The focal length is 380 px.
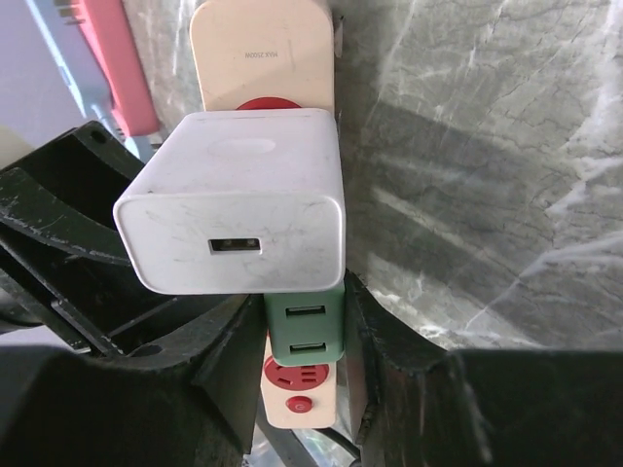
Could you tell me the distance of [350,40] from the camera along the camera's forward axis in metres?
0.137

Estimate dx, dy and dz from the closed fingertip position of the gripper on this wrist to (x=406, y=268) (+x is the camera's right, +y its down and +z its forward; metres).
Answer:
(0.042, -0.003, 0.013)

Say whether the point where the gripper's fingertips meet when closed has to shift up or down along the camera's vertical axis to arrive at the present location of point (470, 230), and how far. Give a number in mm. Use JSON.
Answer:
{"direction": "up", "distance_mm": 19}

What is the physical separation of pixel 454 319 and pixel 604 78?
0.097 meters

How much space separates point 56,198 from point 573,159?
0.180 meters

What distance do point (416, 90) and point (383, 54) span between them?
18mm

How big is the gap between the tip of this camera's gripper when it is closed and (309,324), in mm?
21

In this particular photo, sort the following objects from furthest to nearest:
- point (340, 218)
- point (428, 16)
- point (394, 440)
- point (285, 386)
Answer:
point (285, 386)
point (428, 16)
point (340, 218)
point (394, 440)

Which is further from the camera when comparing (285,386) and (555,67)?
(285,386)

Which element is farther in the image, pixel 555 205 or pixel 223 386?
pixel 555 205

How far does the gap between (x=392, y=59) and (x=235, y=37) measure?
0.168ft

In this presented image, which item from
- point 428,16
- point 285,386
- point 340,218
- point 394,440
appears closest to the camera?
point 394,440

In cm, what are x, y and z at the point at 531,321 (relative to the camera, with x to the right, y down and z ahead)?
(6.9, 2.9, 12.2)

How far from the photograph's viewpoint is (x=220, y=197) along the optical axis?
0.279ft

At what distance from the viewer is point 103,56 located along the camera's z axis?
13.17 inches

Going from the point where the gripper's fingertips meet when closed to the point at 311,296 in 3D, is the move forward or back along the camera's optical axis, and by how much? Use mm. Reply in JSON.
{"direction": "back", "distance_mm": 23}

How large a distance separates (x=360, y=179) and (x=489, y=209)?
59mm

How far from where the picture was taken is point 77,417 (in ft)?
0.124

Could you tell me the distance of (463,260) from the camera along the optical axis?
0.442 ft

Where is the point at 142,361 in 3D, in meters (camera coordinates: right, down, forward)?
(-0.029, 0.021, 0.063)

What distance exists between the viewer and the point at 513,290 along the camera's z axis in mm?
123

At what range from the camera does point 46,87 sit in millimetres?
535

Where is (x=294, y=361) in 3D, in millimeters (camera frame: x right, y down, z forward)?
(-9, 48, 141)

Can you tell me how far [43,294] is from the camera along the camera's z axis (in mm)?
163

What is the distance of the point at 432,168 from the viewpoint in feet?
0.429

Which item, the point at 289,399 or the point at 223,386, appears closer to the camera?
the point at 223,386

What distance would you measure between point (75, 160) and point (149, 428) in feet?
0.557
